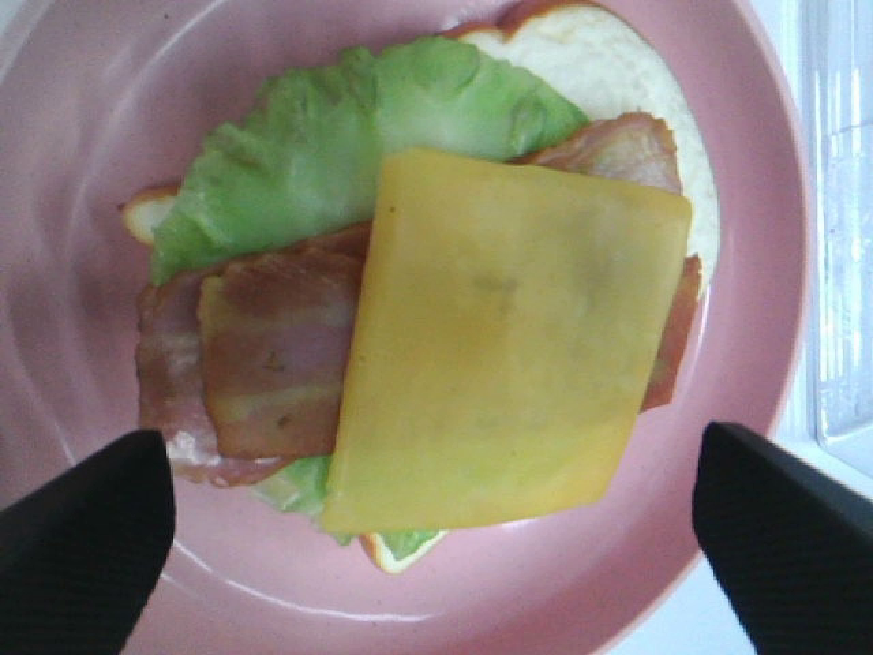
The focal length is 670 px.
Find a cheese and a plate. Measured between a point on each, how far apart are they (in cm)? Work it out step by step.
Cheese: pixel (520, 283), depth ≈ 15.1 cm
Plate: pixel (113, 89), depth ≈ 13.9 cm
Gap across the image ≈ 9.3 cm
Depth gap = 15.1 - 13.9 = 1.2 cm
Straight-line distance = √(gap across the image² + depth gap²) = √(9.3² + 1.2²) = 9.4 cm
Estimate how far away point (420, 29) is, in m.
0.163
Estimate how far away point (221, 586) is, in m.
0.166
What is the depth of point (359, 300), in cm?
14.0
